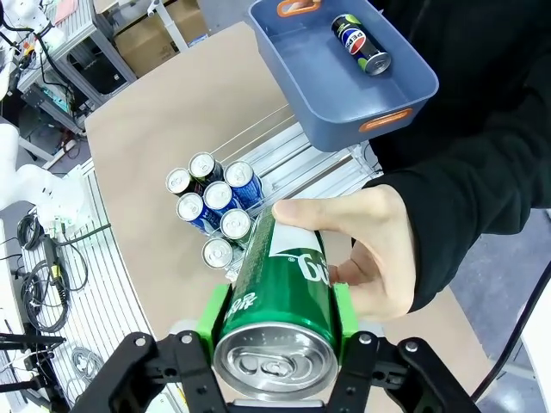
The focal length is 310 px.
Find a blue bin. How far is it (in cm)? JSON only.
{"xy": [345, 107], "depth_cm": 44.1}
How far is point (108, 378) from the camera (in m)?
0.08
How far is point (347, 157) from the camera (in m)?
0.65
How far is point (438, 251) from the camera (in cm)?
21.1
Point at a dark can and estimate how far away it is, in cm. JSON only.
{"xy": [205, 168], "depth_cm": 56.4}
